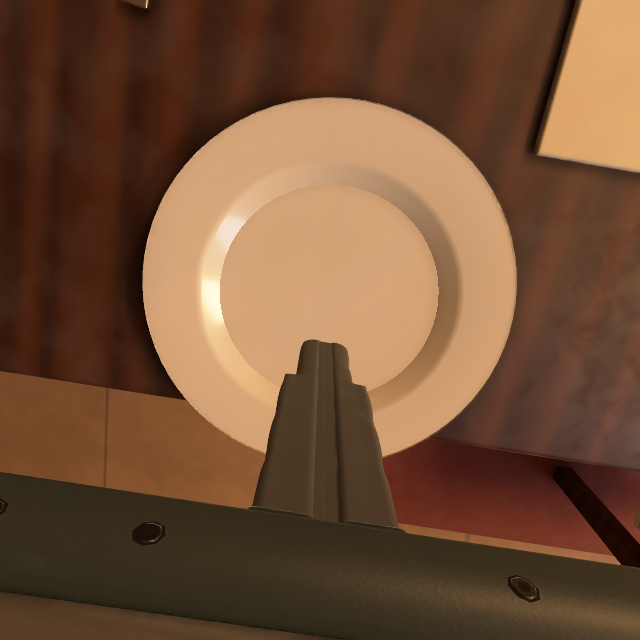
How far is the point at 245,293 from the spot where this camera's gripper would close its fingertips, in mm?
150

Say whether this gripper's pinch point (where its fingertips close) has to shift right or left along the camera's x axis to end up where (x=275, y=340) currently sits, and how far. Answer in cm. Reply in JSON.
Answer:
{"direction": "left", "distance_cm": 3.6}

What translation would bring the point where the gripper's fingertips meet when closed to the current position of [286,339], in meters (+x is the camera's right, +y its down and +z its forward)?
(-0.028, -0.006, 0.141)

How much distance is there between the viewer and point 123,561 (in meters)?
0.060

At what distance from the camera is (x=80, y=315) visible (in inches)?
13.86

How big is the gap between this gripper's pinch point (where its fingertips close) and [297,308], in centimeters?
13.9

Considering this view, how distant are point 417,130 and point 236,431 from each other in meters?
0.266

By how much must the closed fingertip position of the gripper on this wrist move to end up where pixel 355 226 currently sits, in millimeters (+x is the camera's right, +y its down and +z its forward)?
(26, -91, 116)

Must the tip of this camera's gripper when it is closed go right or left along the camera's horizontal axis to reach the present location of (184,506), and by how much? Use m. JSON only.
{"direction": "left", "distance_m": 0.023}

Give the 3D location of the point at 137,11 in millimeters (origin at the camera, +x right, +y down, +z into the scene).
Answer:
(-123, -208, 292)

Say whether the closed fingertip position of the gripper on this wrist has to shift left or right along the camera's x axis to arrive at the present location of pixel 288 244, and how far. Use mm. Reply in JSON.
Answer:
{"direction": "left", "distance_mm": 24}

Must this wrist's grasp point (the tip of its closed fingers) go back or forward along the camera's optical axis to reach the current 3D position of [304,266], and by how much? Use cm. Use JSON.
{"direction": "forward", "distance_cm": 12.5}

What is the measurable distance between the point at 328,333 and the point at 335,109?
0.162 meters

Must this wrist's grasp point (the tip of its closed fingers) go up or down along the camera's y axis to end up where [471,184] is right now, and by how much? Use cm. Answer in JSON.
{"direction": "up", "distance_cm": 11.6}

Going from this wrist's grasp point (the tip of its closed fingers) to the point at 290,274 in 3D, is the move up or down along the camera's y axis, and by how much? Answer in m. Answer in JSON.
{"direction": "up", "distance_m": 0.057}

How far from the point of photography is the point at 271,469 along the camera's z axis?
103mm

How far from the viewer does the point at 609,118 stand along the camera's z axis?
296 mm

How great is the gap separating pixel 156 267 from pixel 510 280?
0.262 m

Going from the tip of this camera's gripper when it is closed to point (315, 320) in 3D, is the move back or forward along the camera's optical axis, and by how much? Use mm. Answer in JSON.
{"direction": "forward", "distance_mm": 136}

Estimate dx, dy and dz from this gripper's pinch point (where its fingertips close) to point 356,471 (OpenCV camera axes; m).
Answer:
(0.008, 0.016, -0.100)
